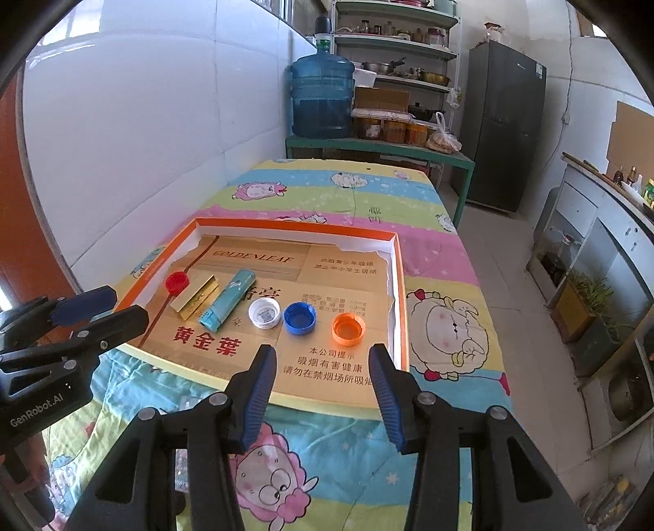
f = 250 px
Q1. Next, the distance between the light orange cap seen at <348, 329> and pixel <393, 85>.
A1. I'd say 227.1cm.

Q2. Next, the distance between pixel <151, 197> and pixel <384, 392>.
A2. I'd say 43.4cm.

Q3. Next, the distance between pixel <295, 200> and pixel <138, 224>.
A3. I'd say 29.0cm.

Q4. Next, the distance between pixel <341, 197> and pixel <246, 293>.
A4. I'd say 29.7cm.

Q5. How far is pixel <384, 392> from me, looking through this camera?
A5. Its depth is about 9.1cm.

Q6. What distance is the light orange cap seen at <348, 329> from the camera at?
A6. Around 23.5cm.

